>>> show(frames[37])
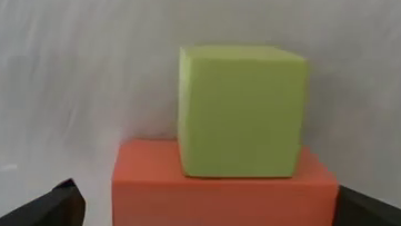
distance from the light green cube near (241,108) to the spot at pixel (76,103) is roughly 5.4cm
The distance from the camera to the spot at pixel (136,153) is 10.6cm.
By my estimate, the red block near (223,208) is 9.2cm from the camera.
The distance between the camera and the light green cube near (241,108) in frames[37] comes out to 8.8cm.
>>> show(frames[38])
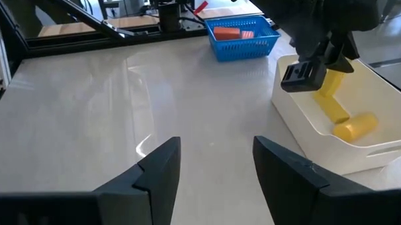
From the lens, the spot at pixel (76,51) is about 52.2cm away.
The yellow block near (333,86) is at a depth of 36.4cm.
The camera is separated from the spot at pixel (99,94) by 41.4cm.
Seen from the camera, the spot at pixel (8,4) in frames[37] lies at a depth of 10.0cm.
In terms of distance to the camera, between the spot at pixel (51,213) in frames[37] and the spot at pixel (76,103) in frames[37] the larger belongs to the spot at pixel (76,103) in frames[37].
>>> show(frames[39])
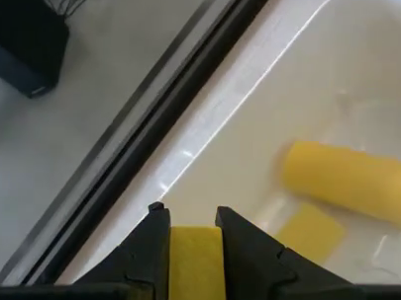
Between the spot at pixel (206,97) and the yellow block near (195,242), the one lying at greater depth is the spot at pixel (206,97).
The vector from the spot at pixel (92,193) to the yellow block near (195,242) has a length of 19.2cm.
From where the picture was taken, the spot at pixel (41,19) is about 196.5cm away.
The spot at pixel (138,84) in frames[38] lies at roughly 43.5cm from the camera.
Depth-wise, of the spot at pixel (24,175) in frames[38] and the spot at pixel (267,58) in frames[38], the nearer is the spot at pixel (24,175) in frames[38].
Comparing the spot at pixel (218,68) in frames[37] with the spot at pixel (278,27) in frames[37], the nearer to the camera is the spot at pixel (218,68) in frames[37].
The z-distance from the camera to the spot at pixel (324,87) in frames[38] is 38.1cm.
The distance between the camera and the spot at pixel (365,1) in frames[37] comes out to 11.5cm.
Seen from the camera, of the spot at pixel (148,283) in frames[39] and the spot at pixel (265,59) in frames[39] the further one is the spot at pixel (265,59) in frames[39].
